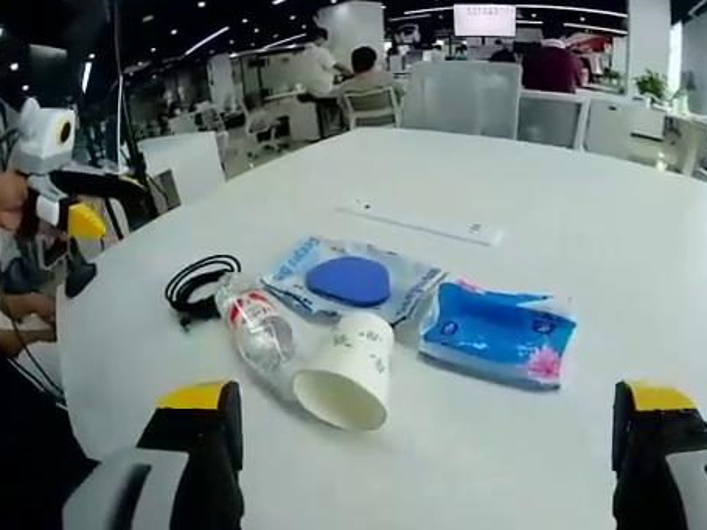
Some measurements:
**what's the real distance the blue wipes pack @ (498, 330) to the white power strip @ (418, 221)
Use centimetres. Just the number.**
28.0

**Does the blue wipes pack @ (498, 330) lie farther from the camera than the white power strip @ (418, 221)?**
Nope

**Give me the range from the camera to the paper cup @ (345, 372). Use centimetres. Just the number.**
22.2

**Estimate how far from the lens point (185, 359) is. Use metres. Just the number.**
0.351

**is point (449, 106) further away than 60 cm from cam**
Yep

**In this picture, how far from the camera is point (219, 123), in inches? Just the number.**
200.0

